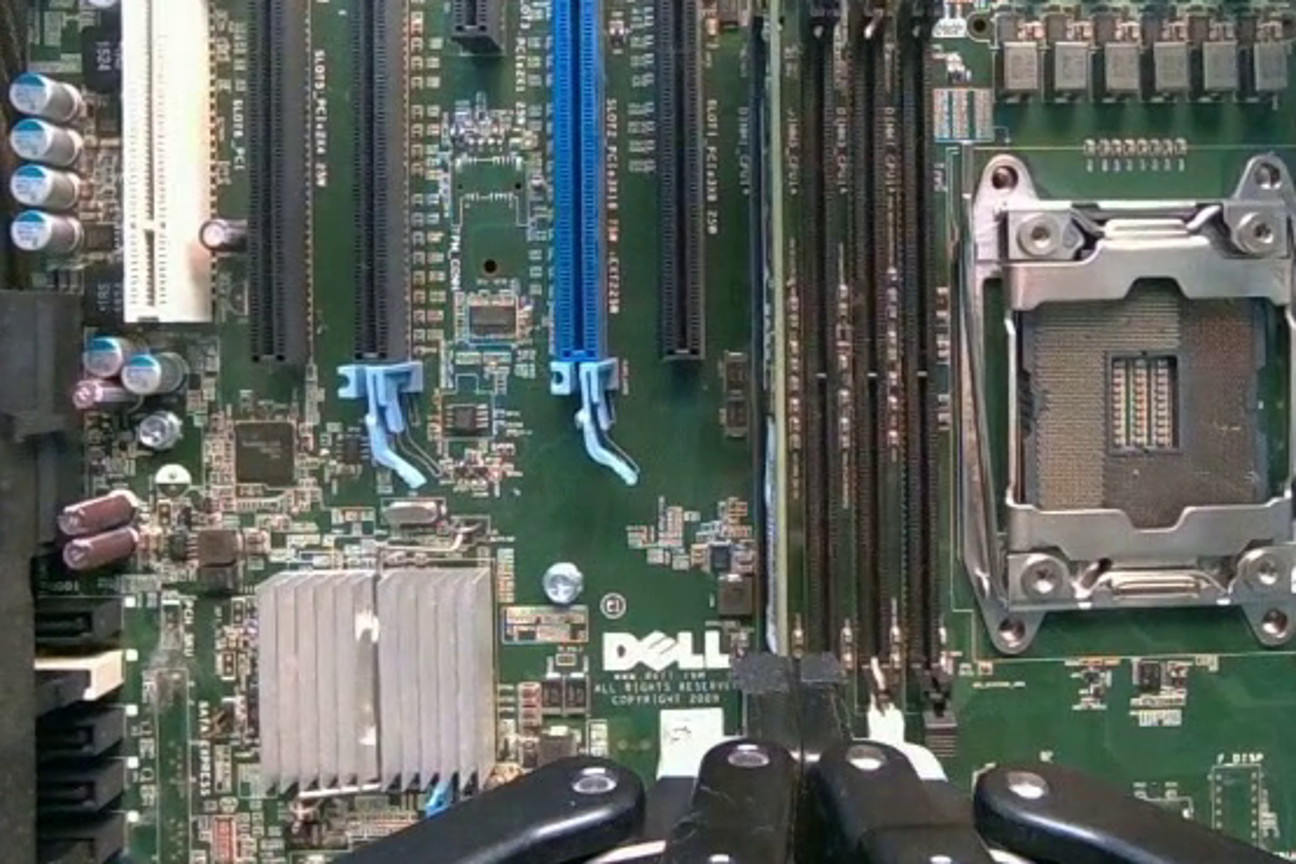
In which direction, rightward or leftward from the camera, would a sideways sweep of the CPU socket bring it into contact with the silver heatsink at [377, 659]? leftward
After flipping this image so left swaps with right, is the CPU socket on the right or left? left
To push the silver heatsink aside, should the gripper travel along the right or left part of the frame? left
